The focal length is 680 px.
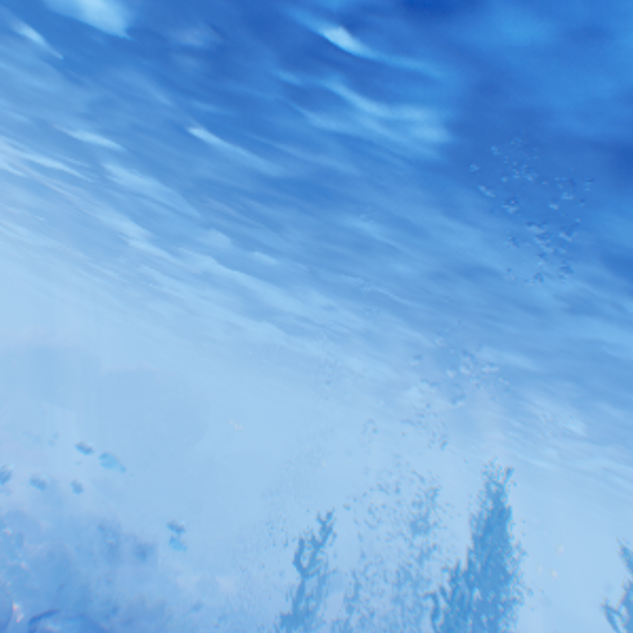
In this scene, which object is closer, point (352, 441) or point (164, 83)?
point (164, 83)

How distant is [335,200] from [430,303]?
6.36 m

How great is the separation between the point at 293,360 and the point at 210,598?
1394 centimetres

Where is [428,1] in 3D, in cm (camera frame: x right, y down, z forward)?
(156, -443, 904)

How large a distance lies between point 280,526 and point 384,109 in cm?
4912

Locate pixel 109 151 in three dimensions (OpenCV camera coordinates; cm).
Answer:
(-622, -496, 1928)

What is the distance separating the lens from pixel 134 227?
26444 millimetres

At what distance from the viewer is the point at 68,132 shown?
18998mm

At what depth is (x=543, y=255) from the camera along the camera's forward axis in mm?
15533

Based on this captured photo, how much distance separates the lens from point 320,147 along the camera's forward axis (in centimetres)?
1432

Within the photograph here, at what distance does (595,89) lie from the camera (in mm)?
9694

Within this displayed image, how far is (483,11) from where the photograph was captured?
8.91 meters

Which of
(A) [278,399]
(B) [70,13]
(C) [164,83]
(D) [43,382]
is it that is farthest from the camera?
(A) [278,399]

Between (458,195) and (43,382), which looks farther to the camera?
(43,382)

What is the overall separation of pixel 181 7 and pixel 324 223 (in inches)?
327

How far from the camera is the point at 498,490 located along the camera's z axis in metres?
19.2

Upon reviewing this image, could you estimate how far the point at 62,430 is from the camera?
182ft

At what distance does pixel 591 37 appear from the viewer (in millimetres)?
8728

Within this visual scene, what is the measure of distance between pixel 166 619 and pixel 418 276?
40.1ft

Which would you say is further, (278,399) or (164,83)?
(278,399)

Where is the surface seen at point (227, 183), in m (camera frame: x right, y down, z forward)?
(-2.50, -3.75, 18.27)

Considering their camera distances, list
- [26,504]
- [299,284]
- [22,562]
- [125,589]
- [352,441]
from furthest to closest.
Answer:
1. [352,441]
2. [26,504]
3. [125,589]
4. [299,284]
5. [22,562]

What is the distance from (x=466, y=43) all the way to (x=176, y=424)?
4001cm
